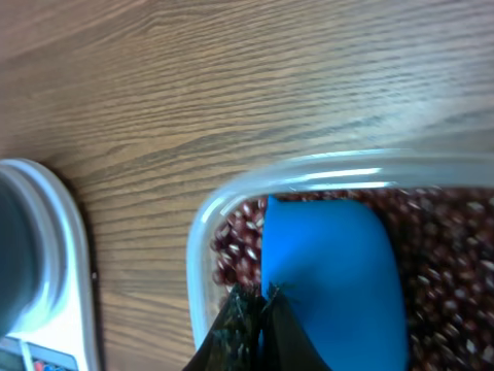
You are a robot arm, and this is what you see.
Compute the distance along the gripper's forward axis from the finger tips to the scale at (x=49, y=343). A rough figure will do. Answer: 0.13 meters
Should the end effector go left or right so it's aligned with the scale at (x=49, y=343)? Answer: left
